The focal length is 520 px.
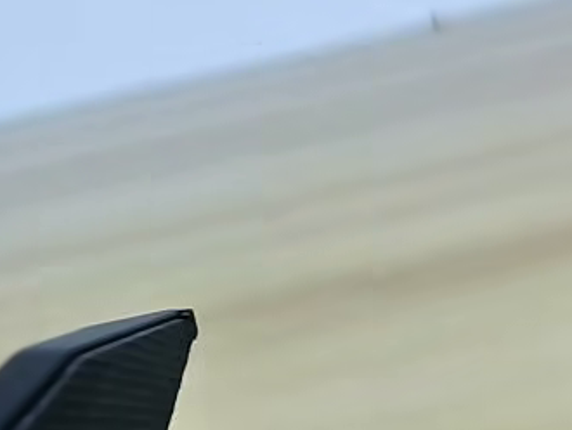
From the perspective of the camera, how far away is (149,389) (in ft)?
0.28

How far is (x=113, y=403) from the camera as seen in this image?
7.6 cm

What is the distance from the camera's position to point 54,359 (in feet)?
0.23

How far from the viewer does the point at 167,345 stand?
0.09 m
